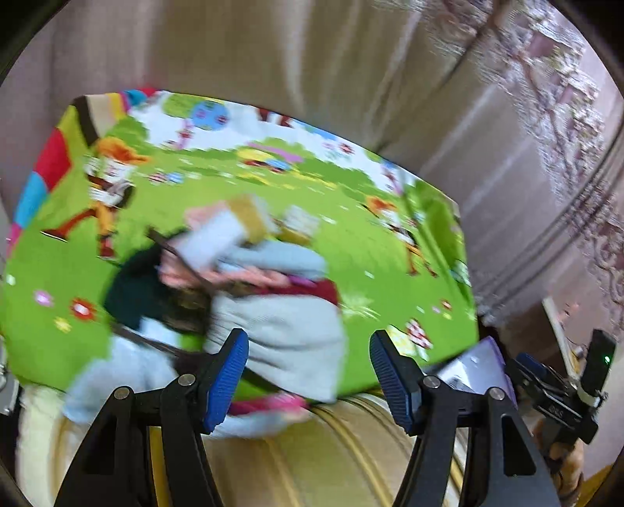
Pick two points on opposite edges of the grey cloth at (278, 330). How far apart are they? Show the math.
True size ~ 7.9 cm
Edge pixels: (268, 381), (286, 295)
Size in pixels = sqrt((286 - 268)**2 + (381 - 295)**2) = 88 px
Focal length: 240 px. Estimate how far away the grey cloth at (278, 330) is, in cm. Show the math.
Depth = focal length * true size / size in pixels = 240 * 7.9 / 88 = 21.5 cm
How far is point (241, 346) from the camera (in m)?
0.11
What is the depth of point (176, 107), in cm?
42.3
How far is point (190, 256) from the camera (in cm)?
18.3
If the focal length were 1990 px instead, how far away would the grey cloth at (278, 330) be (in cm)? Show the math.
Depth = focal length * true size / size in pixels = 1990 * 7.9 / 88 = 178.6 cm
